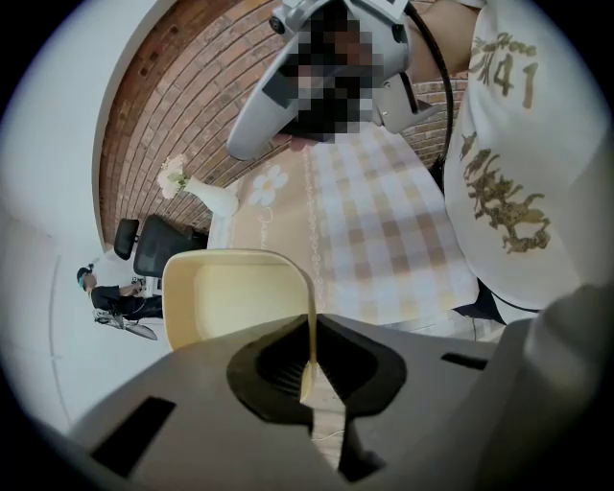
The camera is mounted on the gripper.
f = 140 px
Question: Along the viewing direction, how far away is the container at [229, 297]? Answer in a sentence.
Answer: I'd estimate 141 millimeters.

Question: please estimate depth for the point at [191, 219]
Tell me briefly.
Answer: Roughly 1015 millimeters from the viewpoint.

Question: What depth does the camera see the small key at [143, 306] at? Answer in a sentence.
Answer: I can't spot any small key.

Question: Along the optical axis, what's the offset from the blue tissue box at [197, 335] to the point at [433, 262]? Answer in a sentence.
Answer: This image doesn't seem to have a blue tissue box in it.

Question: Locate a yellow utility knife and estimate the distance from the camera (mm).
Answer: I can't see the yellow utility knife here.

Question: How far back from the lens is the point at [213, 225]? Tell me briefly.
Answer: Roughly 585 millimeters.

